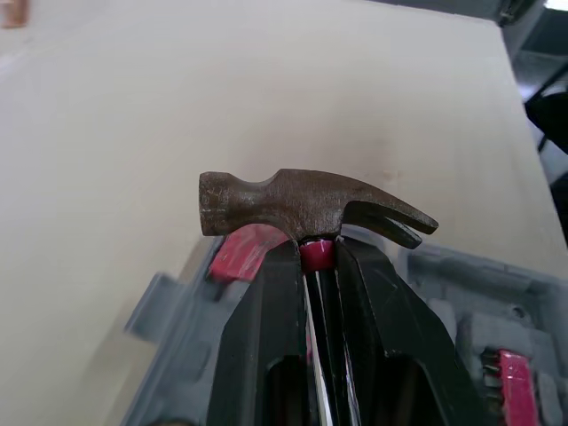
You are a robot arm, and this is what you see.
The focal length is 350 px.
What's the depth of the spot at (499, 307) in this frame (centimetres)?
Estimated at 22.8 centimetres.
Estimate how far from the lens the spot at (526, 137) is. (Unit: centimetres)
35.8 centimetres or so.
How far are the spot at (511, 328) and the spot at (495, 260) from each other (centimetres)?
It comes to 6.1 centimetres.
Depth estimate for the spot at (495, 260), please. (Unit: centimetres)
Its depth is about 26.0 centimetres.
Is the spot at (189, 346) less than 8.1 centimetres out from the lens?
No.
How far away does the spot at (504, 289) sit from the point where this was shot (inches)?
Depth: 9.2 inches.
